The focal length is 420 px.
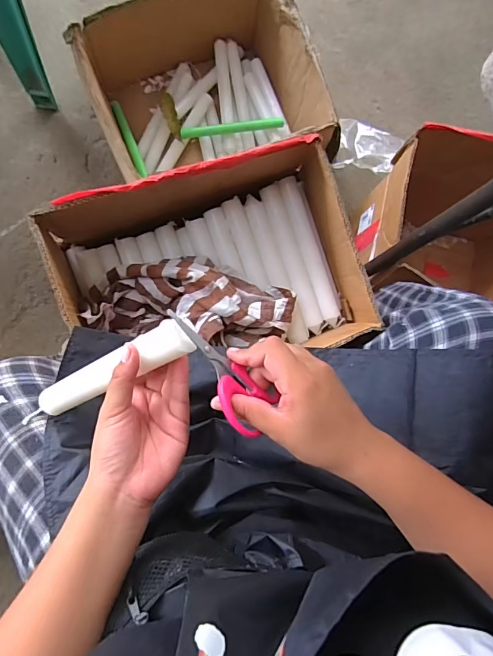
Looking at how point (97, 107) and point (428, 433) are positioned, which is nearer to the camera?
point (428, 433)

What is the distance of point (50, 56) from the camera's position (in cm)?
101.9

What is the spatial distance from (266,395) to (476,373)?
8.57 inches

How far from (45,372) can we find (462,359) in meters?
0.46

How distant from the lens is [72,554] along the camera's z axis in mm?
303

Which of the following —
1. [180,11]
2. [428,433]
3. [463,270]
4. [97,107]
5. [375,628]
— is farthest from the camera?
[463,270]

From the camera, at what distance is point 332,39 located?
3.641ft

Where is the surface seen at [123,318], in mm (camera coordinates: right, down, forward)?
(-167, -13, 565)

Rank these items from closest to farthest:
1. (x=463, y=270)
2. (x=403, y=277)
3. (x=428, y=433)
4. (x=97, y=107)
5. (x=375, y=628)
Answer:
(x=375, y=628) → (x=428, y=433) → (x=403, y=277) → (x=97, y=107) → (x=463, y=270)

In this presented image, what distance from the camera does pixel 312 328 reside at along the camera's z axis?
616 mm

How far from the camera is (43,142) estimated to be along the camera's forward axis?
99.3 cm

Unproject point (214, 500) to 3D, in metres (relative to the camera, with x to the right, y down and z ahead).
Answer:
(-0.032, 0.173, 0.416)

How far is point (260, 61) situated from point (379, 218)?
1.696 ft

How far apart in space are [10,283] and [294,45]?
83.1 cm

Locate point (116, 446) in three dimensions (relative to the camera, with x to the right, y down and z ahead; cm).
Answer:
(-10.0, 9.1, 31.9)

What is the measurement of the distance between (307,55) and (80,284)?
0.69m

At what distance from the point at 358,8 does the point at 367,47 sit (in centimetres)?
10.1

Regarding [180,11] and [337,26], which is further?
[337,26]

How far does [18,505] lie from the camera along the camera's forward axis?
41.9cm

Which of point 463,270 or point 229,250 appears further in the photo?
point 463,270

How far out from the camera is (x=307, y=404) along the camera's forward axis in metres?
0.30

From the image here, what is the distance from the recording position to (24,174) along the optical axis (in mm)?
978

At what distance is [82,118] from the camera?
1.01 m
